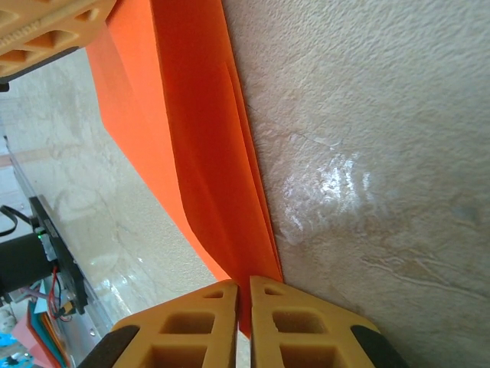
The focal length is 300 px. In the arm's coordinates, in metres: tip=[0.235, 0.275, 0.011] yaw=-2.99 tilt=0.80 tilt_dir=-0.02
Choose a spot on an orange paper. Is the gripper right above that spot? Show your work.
Orange paper: at (162, 63)
Where the gripper would land: (252, 286)
Offset right in the image ≈ -0.016 m
Offset up in the image ≈ 0.066 m
Image right, in the arm's axes = (cos(yaw), sin(yaw)) = (cos(-2.99), sin(-2.99)) = (-0.989, -0.151)
Image up, in the arm's axes = (-sin(yaw), cos(yaw)) = (0.151, -0.989)
Move = offset right × image right + offset up × image up = -0.016 × (-0.989, -0.151) + 0.066 × (0.151, -0.989) = (0.026, -0.063) m
Target = tip + move = (0.235, 0.275) + (0.026, -0.063) = (0.261, 0.212) m
Distance to move = √(0.026² + (-0.063)²) = 0.068 m
Lined up (within 0.02 m)? 0.068 ≥ 0.02, so no
